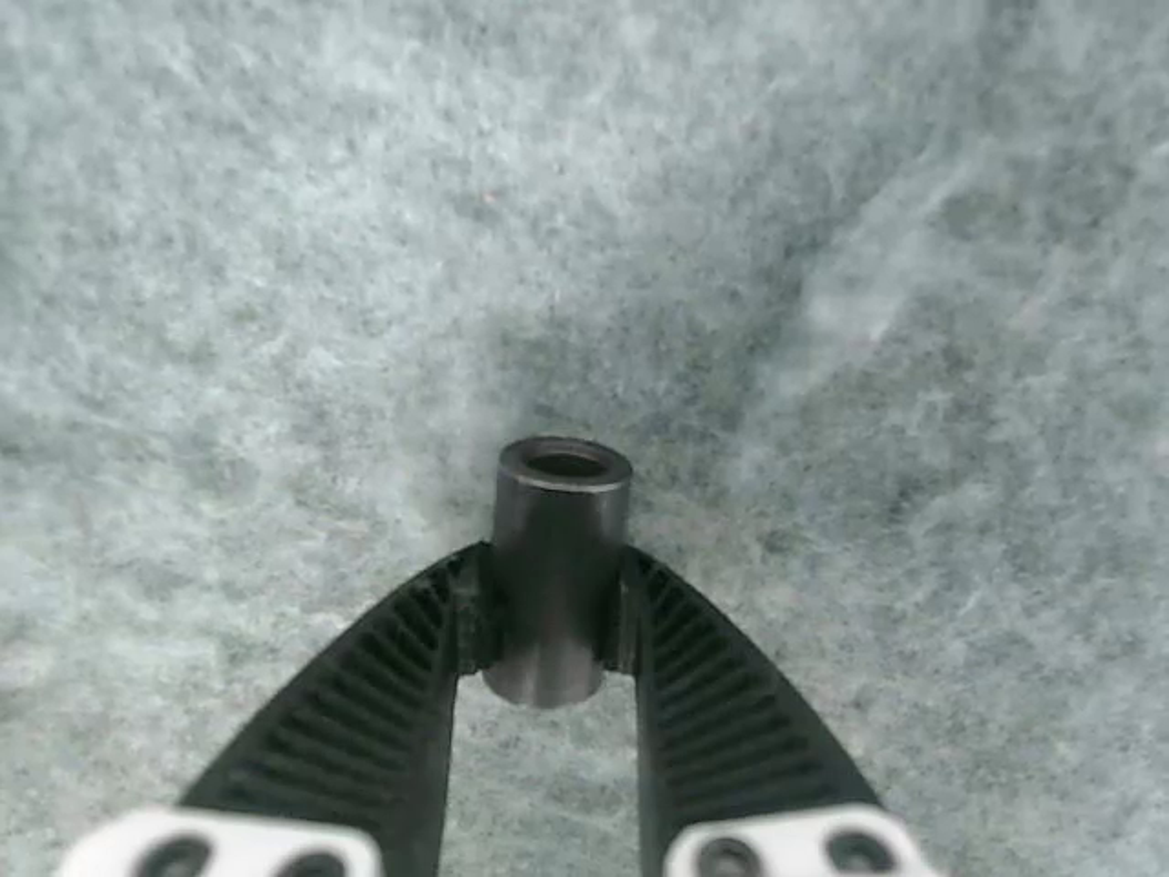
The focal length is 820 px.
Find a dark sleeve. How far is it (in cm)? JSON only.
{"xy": [558, 505], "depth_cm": 10.8}
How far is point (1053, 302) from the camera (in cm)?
11.9
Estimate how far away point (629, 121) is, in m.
0.112
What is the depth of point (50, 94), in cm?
11.0
